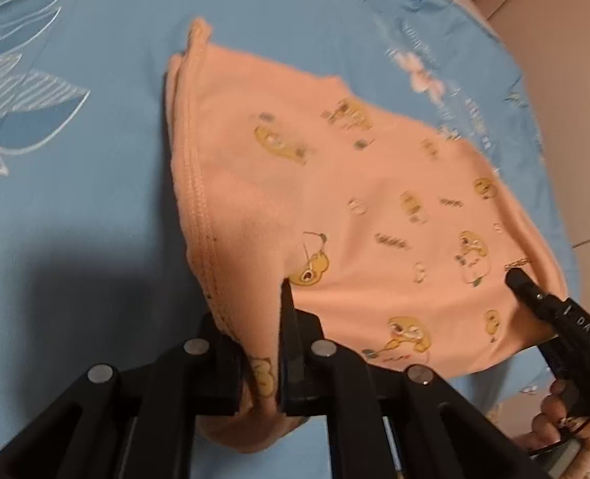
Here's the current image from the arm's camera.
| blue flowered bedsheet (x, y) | (32, 181) |
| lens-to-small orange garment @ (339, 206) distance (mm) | 183 |
